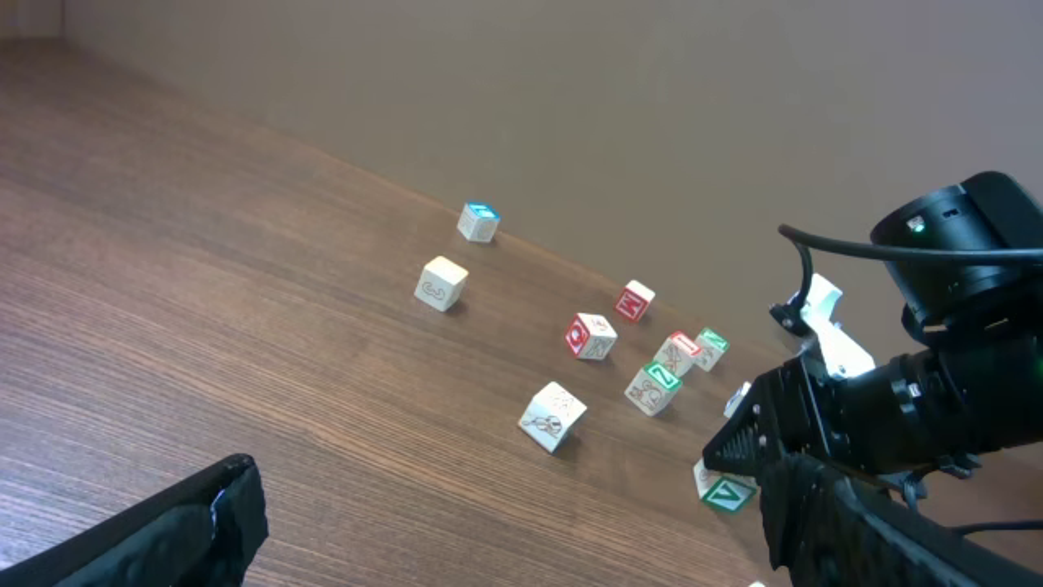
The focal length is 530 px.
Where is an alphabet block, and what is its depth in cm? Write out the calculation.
Location: (655, 387)
Edge pixels: (638, 406), (667, 371)
Span in pixels = √((667 − 638)² + (406 − 371)²) = 45 px
True span ≈ 3.8 cm
Distance = focal length × true span / span in pixels = 530 × 3.8 / 45 = 44.8 cm
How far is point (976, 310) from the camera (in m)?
0.258
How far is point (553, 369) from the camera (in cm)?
43.3
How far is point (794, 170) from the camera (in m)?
0.556
